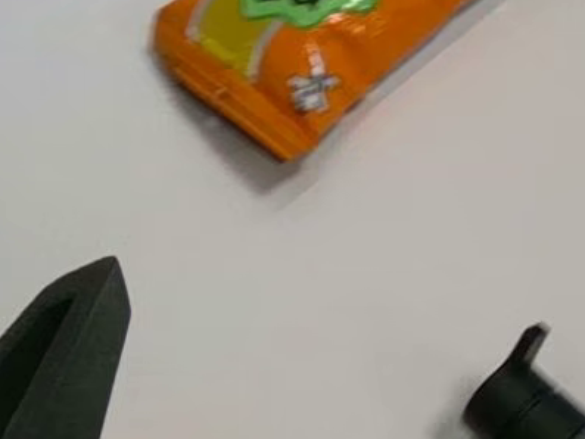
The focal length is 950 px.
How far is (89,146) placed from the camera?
45.4 cm

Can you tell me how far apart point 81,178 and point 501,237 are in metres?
0.189

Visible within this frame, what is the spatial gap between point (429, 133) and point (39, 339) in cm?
32.9

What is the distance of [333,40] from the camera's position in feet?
1.321

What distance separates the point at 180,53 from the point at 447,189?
130 mm

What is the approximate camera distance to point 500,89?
42.4cm

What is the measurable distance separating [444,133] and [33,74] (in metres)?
0.204

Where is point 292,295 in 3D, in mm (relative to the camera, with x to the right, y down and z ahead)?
(1, 31, 384)

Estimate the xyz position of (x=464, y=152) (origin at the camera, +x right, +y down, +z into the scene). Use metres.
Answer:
(0.075, -0.029, 0.408)

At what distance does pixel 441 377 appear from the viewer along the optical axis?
0.348m

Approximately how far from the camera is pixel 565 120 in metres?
0.406

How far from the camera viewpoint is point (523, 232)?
14.88 inches

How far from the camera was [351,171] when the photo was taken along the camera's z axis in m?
0.414

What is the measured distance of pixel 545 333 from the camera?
1.061 ft

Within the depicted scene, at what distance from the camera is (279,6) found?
413 millimetres

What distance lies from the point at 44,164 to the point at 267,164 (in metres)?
0.103

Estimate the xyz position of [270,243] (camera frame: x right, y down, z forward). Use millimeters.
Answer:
(-8, 11, 401)

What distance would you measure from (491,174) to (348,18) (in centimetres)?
8.8
